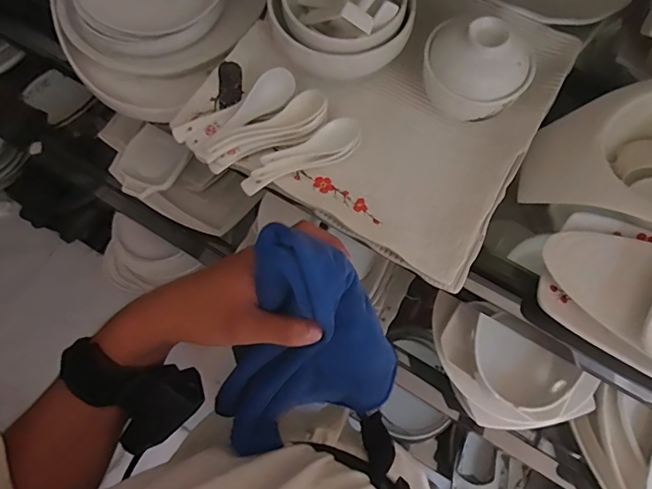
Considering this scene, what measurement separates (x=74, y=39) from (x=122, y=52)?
0.05 m

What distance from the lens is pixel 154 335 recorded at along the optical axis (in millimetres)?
330

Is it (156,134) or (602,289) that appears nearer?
(602,289)

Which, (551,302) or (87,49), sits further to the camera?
(87,49)

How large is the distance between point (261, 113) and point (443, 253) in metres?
0.24

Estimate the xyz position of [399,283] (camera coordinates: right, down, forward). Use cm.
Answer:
(13.0, 6.7, 81.7)

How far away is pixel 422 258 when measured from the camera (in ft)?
1.46

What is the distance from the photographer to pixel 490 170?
0.47 metres

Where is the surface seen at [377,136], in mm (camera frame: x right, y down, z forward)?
(58, -122, 514)

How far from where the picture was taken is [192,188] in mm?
813

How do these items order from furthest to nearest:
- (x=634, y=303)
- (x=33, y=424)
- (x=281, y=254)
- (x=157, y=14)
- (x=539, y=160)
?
(x=157, y=14), (x=539, y=160), (x=634, y=303), (x=33, y=424), (x=281, y=254)

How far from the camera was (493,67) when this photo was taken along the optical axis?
42.8 centimetres

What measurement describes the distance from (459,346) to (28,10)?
1077mm

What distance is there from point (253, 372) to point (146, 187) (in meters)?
0.54

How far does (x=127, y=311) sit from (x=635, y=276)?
45.7 cm

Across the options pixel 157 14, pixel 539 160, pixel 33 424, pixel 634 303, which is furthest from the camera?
pixel 157 14

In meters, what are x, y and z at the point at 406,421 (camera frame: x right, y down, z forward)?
(0.179, 0.389, 1.034)

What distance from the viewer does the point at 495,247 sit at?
66.7 centimetres

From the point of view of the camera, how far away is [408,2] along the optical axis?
1.510 ft

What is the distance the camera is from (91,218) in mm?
1432

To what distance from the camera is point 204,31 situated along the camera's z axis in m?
0.56

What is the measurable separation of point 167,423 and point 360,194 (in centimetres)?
26.8
